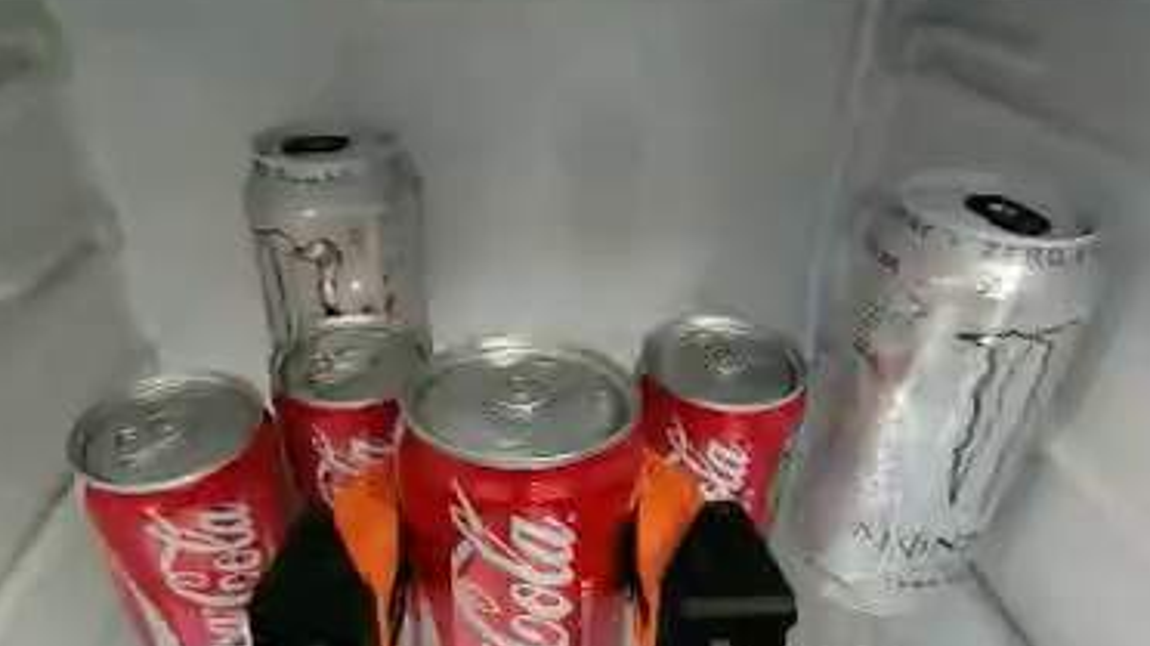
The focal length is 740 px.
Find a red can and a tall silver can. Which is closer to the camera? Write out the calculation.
Red can: pixel (520, 440), depth ≈ 15.0 cm
Tall silver can: pixel (959, 316), depth ≈ 20.8 cm
Compare the depths: 15.0 < 20.8
Closer to the camera: red can
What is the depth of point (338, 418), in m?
0.216
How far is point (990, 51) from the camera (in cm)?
27.3
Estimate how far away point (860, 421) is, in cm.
24.7
